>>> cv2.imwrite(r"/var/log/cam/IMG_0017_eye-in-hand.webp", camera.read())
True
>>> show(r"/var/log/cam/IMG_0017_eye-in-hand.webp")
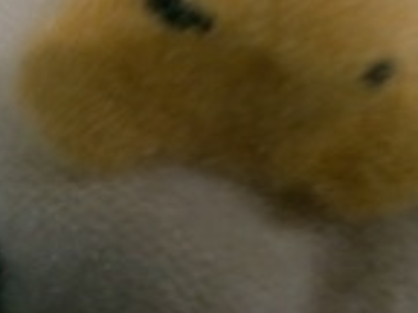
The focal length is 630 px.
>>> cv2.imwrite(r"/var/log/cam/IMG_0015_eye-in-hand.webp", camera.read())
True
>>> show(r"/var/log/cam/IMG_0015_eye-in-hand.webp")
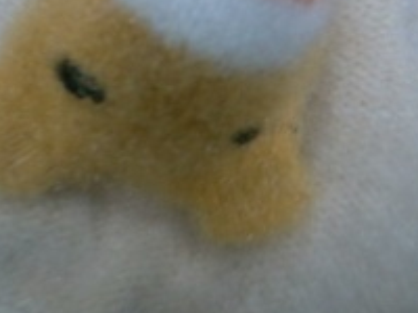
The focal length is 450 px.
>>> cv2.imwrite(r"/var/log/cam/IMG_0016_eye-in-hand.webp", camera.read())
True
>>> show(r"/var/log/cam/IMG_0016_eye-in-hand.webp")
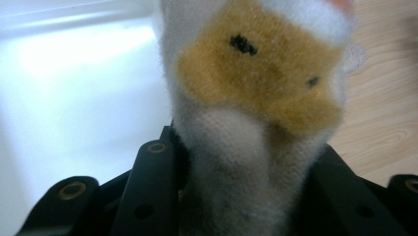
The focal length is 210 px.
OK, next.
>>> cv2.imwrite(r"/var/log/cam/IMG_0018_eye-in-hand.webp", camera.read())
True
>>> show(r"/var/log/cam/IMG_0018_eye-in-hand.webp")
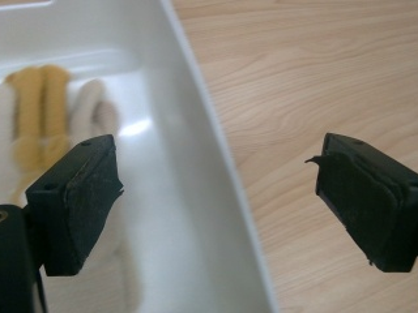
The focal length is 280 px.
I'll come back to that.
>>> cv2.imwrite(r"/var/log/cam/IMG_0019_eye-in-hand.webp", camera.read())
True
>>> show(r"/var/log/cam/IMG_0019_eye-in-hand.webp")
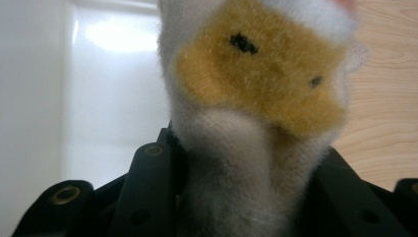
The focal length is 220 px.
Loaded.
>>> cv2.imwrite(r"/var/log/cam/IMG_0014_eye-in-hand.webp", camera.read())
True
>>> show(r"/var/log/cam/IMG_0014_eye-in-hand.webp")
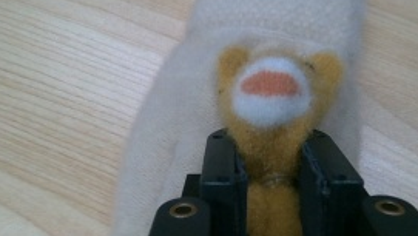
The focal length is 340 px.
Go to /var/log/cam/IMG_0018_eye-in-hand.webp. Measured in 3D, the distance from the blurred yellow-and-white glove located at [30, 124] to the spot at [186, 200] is 130 mm.
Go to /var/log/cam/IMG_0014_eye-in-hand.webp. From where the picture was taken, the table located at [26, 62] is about 165 mm away.
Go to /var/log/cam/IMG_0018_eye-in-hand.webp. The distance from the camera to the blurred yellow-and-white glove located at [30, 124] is 201 mm.
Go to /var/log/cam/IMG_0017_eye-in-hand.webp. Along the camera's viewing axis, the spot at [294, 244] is 74 mm out.
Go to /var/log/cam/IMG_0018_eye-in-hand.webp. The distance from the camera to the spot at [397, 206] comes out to 72 mm.
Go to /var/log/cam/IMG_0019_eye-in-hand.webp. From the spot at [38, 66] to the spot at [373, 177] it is 410 mm.
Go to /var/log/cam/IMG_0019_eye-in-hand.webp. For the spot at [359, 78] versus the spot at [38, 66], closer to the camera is the spot at [38, 66].
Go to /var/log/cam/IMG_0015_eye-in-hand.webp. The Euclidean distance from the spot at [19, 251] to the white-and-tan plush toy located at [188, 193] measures 28 mm.
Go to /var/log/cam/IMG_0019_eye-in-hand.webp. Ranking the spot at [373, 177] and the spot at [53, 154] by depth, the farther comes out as the spot at [373, 177].
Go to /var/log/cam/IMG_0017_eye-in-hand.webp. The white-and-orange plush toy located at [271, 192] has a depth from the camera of 73 mm.
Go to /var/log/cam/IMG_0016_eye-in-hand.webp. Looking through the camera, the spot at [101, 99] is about 236 mm away.
